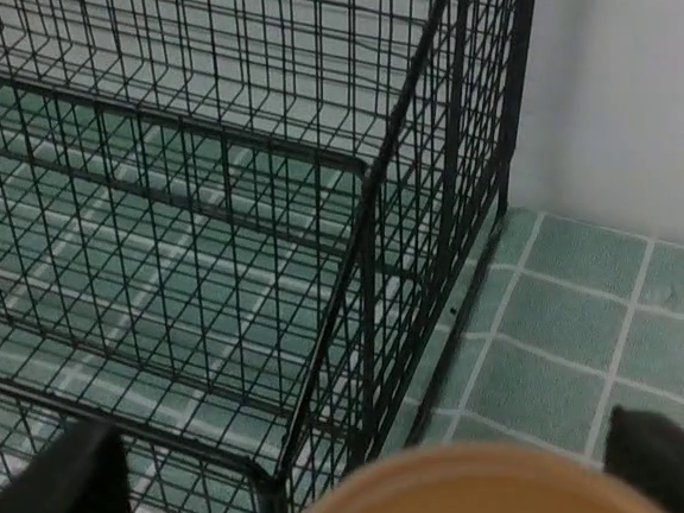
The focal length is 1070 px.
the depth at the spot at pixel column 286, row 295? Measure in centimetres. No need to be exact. approximately 46 centimetres
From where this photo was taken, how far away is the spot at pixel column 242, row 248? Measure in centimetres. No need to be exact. approximately 48 centimetres
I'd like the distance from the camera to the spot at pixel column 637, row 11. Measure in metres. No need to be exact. approximately 0.41 metres
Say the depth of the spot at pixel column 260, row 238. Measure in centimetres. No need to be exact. approximately 48 centimetres
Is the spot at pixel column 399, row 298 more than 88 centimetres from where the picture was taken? no
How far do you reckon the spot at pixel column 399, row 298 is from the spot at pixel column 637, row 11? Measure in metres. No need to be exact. approximately 0.15 metres
